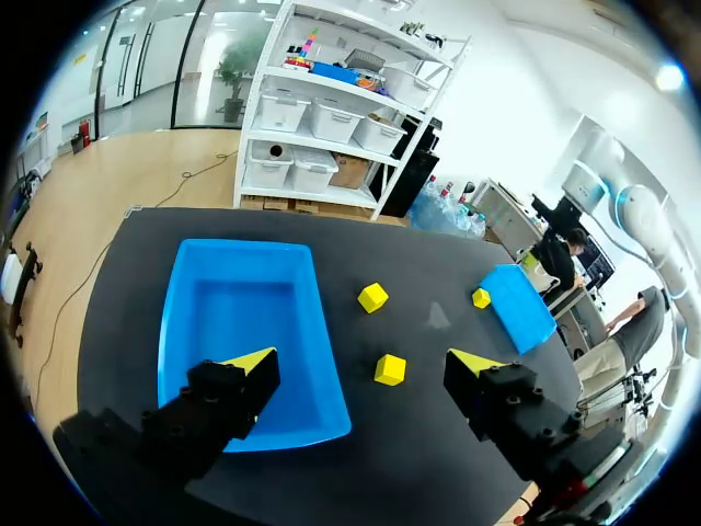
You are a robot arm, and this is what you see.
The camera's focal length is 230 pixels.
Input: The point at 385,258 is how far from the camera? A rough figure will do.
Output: About 459 millimeters
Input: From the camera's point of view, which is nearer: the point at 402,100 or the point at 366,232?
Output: The point at 366,232
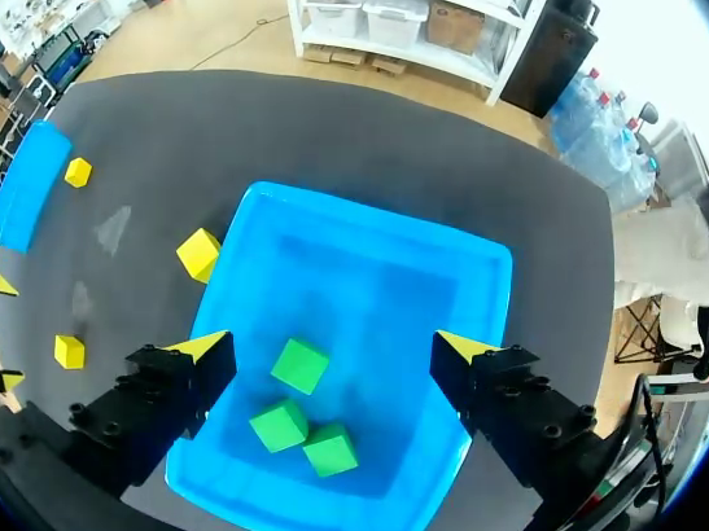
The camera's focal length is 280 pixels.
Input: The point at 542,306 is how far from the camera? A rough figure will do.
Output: About 213 millimeters
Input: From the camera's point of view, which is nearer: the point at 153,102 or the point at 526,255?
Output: The point at 526,255
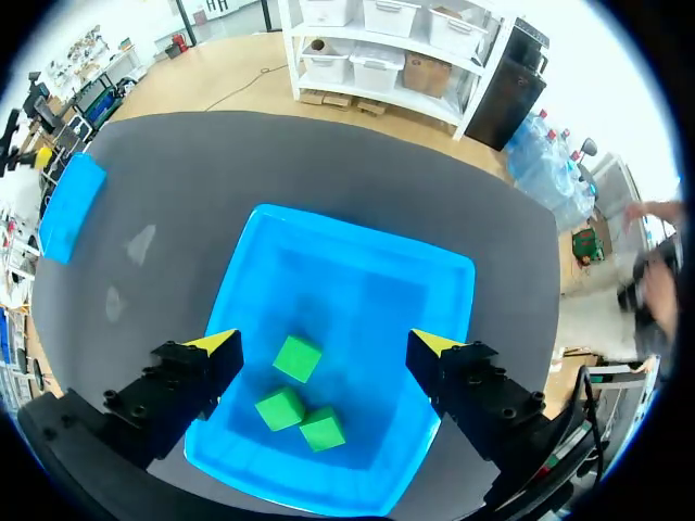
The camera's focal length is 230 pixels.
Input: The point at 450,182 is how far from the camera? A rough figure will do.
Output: About 250 millimeters
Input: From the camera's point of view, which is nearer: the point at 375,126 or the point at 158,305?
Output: The point at 158,305
